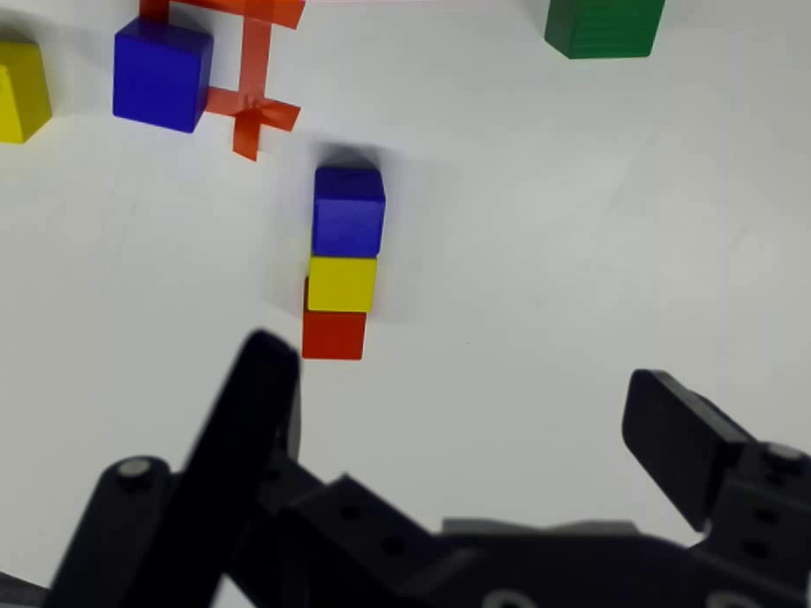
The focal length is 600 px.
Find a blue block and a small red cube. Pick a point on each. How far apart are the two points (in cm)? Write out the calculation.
Blue block: pixel (350, 199), depth ≈ 40.8 cm
Small red cube: pixel (331, 328), depth ≈ 47.6 cm
Difference across the image ≈ 9.1 cm
Depth difference = 47.6 − 40.8 = 6.8 cm
Total distance = √(difference across the image² + depth difference²) = √(9.1² + 6.8²) = 11.4 cm
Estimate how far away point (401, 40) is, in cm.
39.3
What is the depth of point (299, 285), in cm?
51.0
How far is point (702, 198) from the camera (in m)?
0.472
